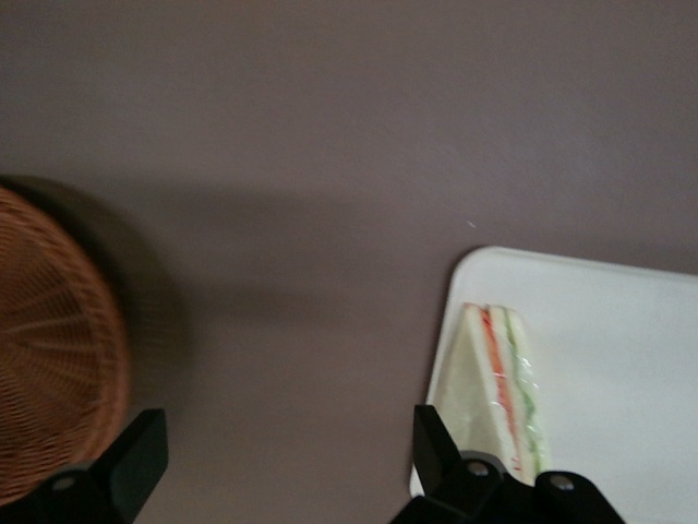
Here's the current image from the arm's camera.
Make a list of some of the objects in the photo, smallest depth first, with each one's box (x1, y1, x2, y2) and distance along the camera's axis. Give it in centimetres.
1. wrapped sandwich: [434, 303, 547, 484], 32.1 cm
2. white tray: [426, 248, 698, 524], 37.1 cm
3. brown wicker basket: [0, 188, 129, 504], 37.1 cm

